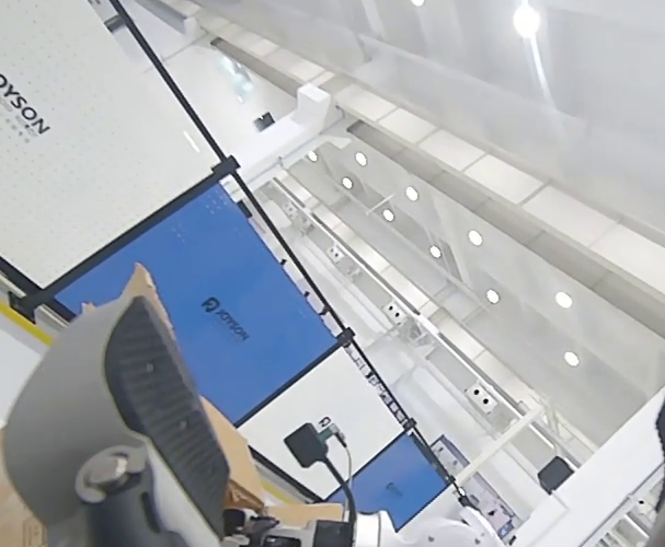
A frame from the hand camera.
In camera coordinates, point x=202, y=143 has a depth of 2.62m.
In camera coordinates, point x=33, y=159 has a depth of 2.35m.
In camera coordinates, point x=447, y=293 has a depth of 9.42m.
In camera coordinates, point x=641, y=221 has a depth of 6.85m.
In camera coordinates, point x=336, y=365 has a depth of 3.81m.
